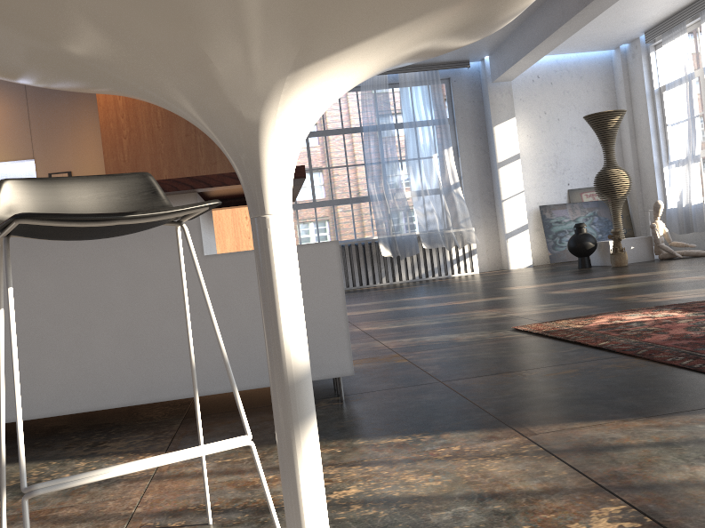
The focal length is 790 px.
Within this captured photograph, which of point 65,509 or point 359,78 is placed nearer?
point 359,78

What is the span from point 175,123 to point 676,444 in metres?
3.98

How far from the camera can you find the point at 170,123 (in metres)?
5.18

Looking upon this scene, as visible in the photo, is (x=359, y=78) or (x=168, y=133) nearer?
(x=359, y=78)

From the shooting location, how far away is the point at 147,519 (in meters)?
1.96

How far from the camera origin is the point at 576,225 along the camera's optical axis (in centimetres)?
1193

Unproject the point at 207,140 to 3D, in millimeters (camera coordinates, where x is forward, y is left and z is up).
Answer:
(5205, 956, 818)

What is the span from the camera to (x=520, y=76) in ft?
49.4

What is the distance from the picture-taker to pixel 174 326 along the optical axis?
10.2 ft

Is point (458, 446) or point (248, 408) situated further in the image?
point (248, 408)

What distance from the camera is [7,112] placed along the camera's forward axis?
560cm

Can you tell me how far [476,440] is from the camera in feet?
7.67

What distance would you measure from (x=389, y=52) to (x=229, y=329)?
234cm

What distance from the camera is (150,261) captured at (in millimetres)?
3106

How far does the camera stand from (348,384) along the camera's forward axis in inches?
144

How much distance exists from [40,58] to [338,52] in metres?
0.34

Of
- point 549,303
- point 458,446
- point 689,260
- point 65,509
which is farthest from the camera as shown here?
point 689,260

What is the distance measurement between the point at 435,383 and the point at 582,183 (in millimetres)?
12659

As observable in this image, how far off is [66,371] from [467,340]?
2.45 m

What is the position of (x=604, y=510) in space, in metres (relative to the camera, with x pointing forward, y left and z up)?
(1.63, -0.52, -0.51)

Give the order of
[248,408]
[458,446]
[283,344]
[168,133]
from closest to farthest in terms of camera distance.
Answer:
[283,344] < [458,446] < [248,408] < [168,133]

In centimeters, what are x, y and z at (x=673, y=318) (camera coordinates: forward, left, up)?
(445, -183, -31)

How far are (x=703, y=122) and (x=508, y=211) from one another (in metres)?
3.63
